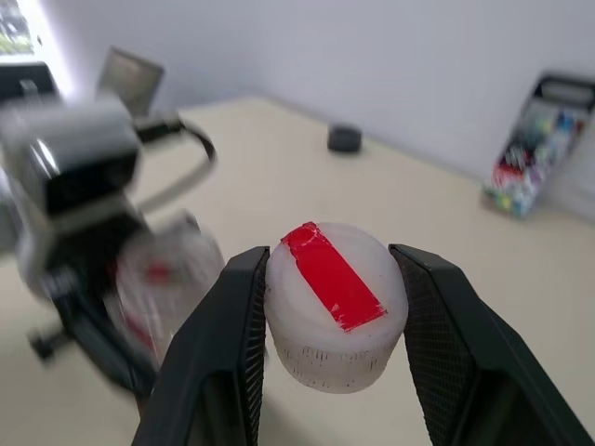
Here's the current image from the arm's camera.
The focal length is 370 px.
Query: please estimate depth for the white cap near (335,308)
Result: 78 mm.
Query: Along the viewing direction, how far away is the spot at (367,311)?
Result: 78 mm.
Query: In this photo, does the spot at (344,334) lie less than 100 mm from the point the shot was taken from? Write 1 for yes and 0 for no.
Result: 1
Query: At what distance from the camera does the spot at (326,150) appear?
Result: 691 mm.
